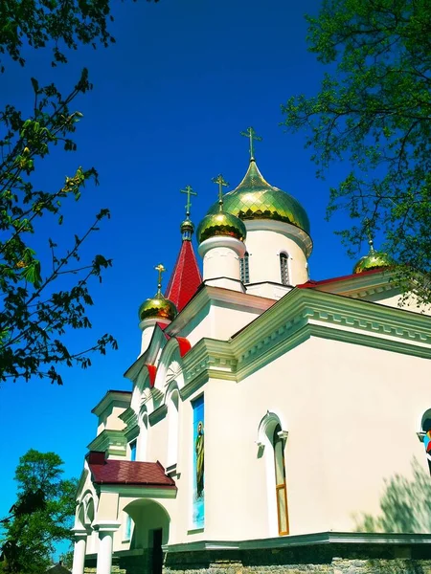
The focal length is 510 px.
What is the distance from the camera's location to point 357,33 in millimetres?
7957

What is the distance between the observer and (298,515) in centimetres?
796

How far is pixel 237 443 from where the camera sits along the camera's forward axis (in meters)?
10.2

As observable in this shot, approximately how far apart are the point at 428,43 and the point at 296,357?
5.19 m

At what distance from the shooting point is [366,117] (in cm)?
788

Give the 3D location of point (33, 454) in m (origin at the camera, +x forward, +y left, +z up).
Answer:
(30.56, 10.93, -10.07)

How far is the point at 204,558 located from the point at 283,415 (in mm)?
3165

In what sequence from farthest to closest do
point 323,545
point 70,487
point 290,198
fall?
point 70,487 > point 290,198 > point 323,545

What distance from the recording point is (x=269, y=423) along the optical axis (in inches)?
366

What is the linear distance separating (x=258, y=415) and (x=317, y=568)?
9.73 ft

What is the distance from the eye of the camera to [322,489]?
7.50 metres

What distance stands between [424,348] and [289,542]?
4.40m

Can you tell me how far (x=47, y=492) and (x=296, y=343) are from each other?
25695 millimetres

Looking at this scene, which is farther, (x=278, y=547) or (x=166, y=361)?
(x=166, y=361)

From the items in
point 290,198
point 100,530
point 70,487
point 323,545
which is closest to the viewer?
point 323,545

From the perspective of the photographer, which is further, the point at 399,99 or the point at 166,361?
the point at 166,361

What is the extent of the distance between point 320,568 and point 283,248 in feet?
33.5

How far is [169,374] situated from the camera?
43.3 feet

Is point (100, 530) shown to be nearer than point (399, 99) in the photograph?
No

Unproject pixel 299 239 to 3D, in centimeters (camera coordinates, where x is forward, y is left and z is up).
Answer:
(1672, -275, 155)

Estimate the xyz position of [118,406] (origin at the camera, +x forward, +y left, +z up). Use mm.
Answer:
(18281, 3483, -4272)

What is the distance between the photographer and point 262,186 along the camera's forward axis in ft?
57.1

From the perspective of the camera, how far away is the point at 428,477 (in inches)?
338
